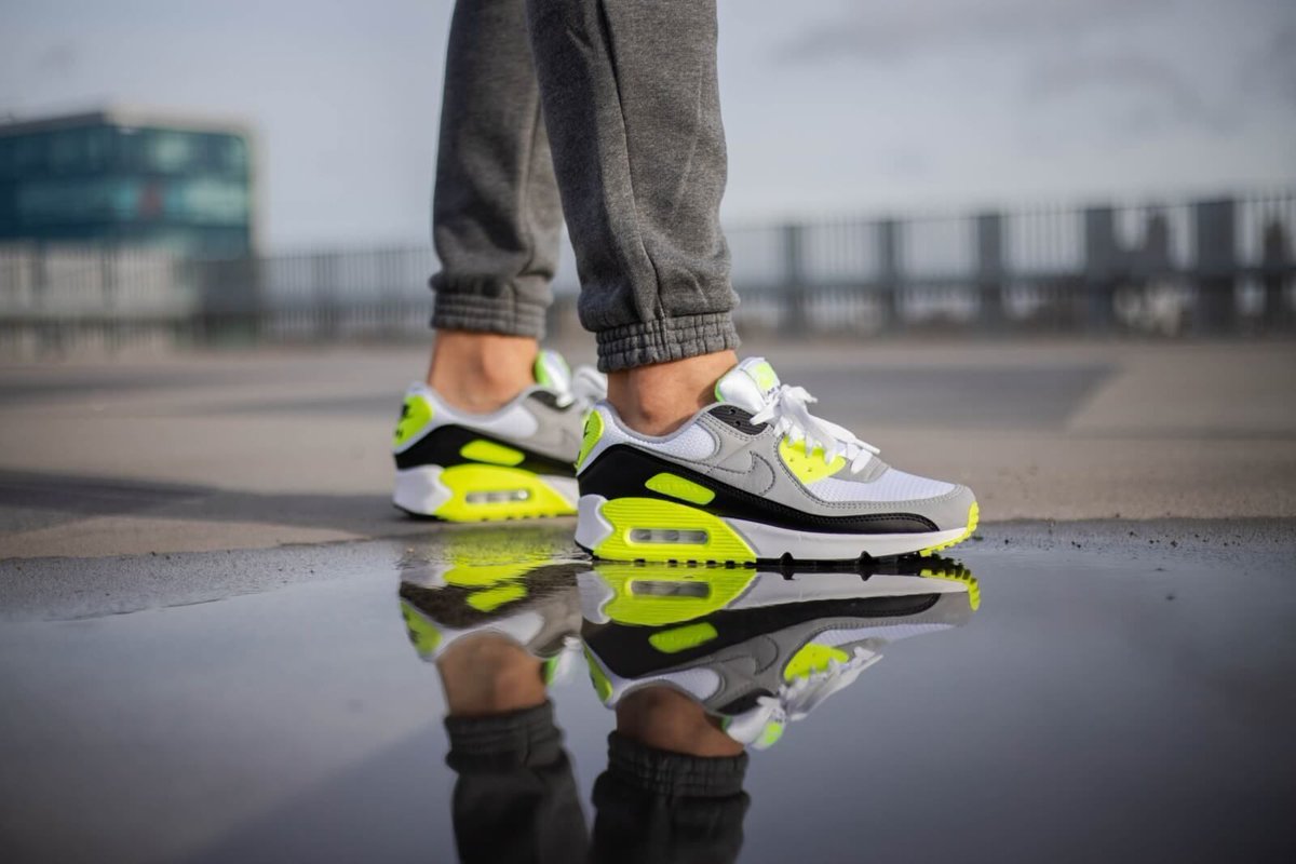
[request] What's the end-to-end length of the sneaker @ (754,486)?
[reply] 29 cm.
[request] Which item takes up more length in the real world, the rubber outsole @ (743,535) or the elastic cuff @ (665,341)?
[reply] The rubber outsole.
